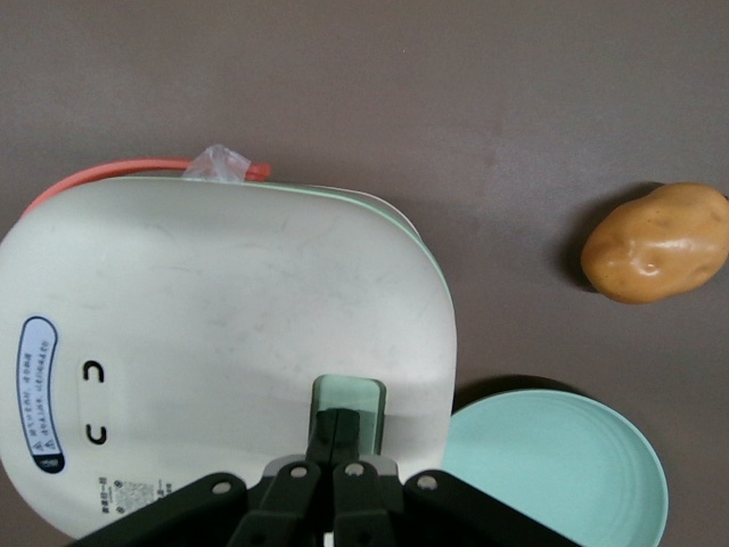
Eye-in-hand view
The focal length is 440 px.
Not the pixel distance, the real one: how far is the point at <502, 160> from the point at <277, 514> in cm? Close to 28.0 cm.
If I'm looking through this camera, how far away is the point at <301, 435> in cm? 15.7 cm.
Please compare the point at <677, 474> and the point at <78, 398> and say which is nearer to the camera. The point at <78, 398> is closer to the camera.
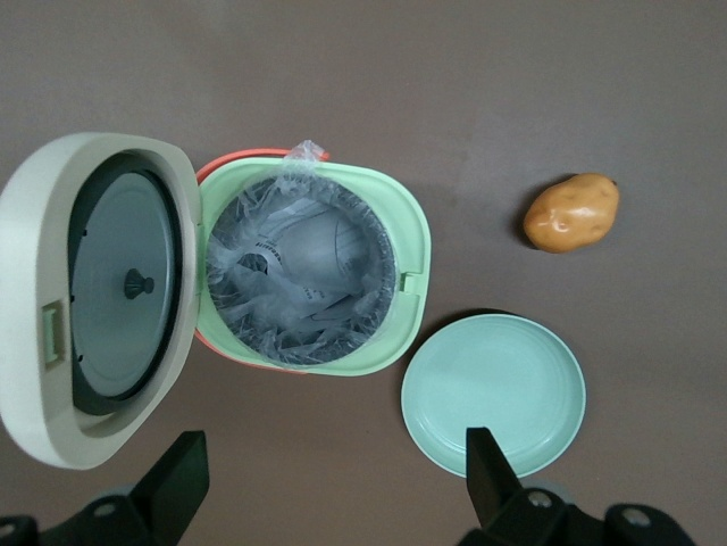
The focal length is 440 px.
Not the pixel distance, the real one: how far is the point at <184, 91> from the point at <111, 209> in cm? Close to 30.8 cm.
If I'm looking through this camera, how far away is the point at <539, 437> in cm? 49.7 cm.
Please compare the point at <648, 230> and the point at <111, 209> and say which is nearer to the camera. The point at <111, 209> is closer to the camera.
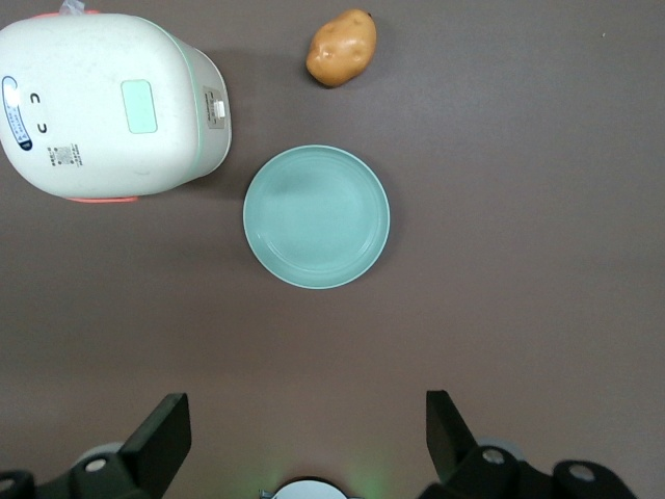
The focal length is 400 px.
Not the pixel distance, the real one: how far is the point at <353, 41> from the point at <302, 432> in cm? Close to 59.1 cm.
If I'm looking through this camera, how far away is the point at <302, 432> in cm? 67.0 cm.
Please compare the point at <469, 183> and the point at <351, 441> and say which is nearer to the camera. The point at <469, 183> is closer to the camera.
